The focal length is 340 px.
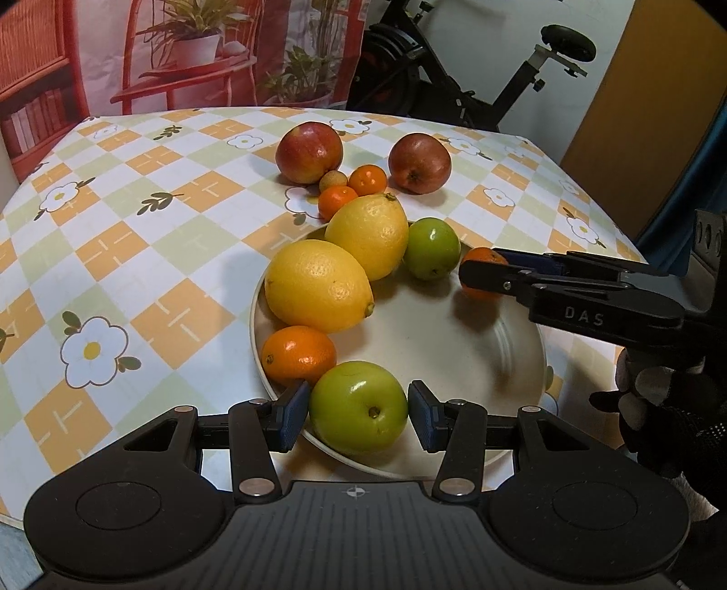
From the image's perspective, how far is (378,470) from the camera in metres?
0.15

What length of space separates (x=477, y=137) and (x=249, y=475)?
0.59m

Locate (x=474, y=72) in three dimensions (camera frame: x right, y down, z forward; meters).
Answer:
(0.491, -0.989, 1.120)

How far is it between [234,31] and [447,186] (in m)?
0.77

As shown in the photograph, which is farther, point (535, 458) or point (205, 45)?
point (205, 45)

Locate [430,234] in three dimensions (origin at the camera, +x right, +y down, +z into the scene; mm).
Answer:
(52, -51, 235)

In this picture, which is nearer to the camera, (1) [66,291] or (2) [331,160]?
(1) [66,291]

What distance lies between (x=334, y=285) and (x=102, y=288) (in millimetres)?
176

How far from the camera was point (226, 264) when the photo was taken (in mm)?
235

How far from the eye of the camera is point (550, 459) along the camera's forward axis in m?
0.06

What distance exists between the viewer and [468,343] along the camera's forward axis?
22.9 cm

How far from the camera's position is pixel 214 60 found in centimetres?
65.2

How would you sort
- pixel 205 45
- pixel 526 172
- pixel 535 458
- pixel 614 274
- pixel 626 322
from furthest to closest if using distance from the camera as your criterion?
1. pixel 205 45
2. pixel 526 172
3. pixel 614 274
4. pixel 626 322
5. pixel 535 458

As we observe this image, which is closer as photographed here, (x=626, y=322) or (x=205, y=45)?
(x=626, y=322)

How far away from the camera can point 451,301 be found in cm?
25.0

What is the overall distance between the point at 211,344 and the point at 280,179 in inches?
7.45

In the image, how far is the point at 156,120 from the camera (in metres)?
0.37

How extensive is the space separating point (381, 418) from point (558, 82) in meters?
1.47

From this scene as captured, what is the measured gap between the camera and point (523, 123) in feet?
3.80

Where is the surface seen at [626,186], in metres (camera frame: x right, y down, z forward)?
(0.712, -0.319, 0.649)

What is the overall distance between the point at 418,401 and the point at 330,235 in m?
0.14

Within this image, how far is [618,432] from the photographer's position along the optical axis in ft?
0.66

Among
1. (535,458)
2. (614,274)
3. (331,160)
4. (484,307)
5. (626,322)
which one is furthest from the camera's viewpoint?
(331,160)
